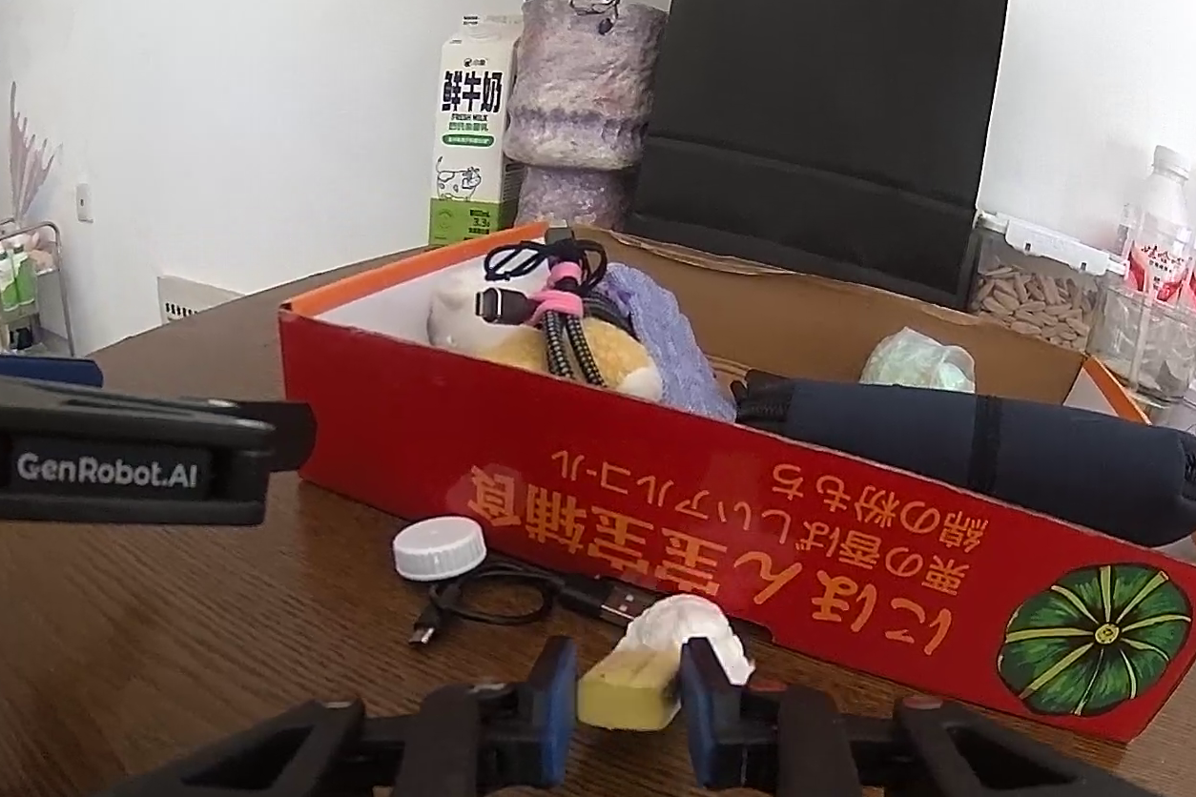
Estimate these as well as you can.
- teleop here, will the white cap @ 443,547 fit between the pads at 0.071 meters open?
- Yes
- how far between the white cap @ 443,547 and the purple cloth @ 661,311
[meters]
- approx 0.164 meters
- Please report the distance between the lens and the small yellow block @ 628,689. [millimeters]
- It's 128 millimeters away.
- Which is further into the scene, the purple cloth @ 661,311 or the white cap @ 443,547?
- The purple cloth is the farther one.
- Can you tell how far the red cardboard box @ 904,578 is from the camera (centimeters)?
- Approximately 18.4 centimeters.
